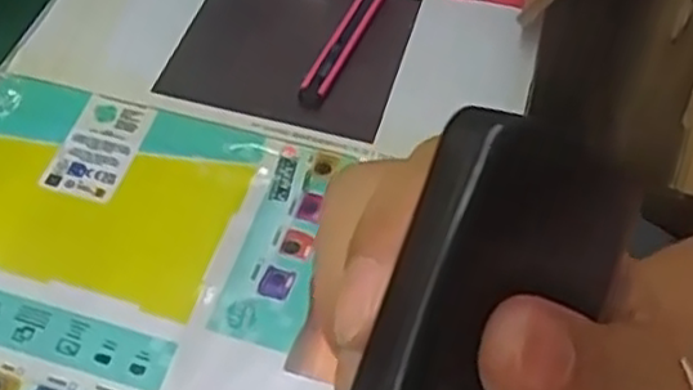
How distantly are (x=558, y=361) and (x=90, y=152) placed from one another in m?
0.405

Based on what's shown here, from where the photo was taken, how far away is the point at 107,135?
50.8 centimetres

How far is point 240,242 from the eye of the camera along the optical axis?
46.6 centimetres

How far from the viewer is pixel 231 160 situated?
0.499m

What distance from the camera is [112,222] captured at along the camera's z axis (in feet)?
1.545

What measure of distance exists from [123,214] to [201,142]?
0.213 ft

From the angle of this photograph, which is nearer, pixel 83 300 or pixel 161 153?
pixel 83 300

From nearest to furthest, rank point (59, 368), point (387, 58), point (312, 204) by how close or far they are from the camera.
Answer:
point (59, 368), point (312, 204), point (387, 58)

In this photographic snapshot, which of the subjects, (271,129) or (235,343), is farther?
(271,129)

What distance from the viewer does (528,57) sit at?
0.548 m

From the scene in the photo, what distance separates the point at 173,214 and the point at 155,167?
0.117 feet

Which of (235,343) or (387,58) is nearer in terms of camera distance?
(235,343)

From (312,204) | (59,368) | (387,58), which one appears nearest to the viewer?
(59,368)

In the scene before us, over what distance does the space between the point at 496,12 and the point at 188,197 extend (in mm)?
244

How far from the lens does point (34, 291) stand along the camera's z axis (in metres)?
0.441

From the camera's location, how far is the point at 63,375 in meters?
0.419

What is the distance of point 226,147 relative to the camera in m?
0.502

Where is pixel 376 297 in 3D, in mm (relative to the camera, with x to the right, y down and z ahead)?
(5, 18, 149)

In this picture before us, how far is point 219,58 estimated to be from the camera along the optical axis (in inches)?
24.12

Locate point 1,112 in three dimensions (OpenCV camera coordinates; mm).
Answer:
(-216, -52, 515)

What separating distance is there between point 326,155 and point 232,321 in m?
0.120

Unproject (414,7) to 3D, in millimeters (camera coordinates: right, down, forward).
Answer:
(47, -131, 577)

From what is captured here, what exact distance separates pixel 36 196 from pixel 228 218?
4.46 inches
